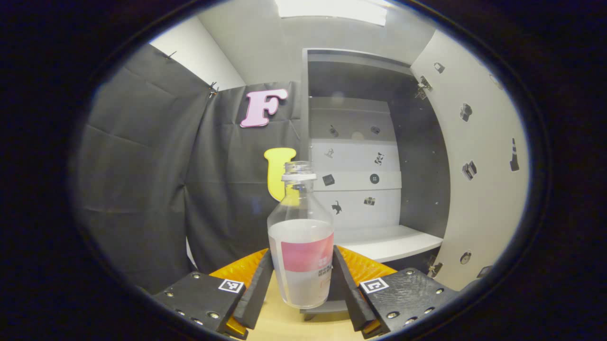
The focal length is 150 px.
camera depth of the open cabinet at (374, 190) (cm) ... 52.9
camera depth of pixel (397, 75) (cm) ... 33.8
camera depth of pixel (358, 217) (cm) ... 52.2
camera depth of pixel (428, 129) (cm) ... 32.3
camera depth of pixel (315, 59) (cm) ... 33.8
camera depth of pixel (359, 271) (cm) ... 8.3
